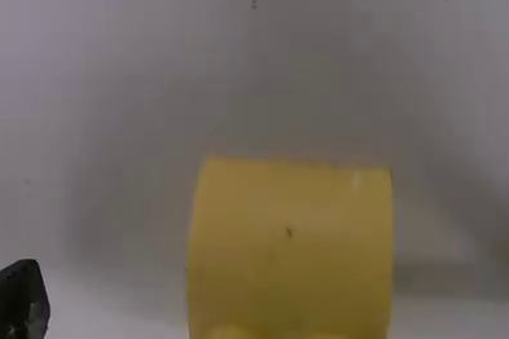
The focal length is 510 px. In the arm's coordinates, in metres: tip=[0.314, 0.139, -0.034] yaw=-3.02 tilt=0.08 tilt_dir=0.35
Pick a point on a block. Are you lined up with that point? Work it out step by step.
Block: pixel (289, 264)
Spot straight below the gripper: (294, 286)
Offset right in the image ≈ 0.001 m
Offset up in the image ≈ 0.017 m
Image right, in the arm's axes = (cos(yaw), sin(yaw)) = (cos(-3.02), sin(-3.02)) = (-0.993, -0.121)
Image up, in the arm's axes = (-sin(yaw), cos(yaw)) = (0.121, -0.993)
Move = offset right * image right + offset up * image up = 0.001 * (-0.993, -0.121) + 0.017 * (0.121, -0.993) = (0.001, -0.017) m
Target = tip + move = (0.314, 0.139) + (0.001, -0.017) = (0.315, 0.122) m
Distance to move = sqrt(0.001^2 + (-0.017)^2) = 0.017 m
Lined up (within 0.02 m)? 0.017 < 0.02, so yes
